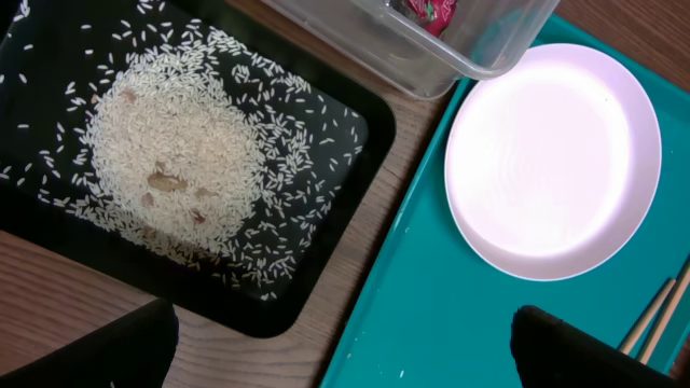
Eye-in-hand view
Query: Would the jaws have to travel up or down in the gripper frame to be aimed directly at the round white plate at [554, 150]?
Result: down
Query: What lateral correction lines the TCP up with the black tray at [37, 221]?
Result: 21.4 centimeters left
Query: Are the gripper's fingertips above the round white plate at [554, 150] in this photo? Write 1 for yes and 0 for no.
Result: 0
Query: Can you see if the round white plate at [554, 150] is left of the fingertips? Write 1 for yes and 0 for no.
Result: 0
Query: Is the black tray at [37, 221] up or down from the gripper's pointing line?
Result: down
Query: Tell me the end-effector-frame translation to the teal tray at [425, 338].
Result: 6.9 centimeters right, 17.2 centimeters down and 14.5 centimeters forward
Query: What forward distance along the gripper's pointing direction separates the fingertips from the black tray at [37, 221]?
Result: 13.7 centimeters
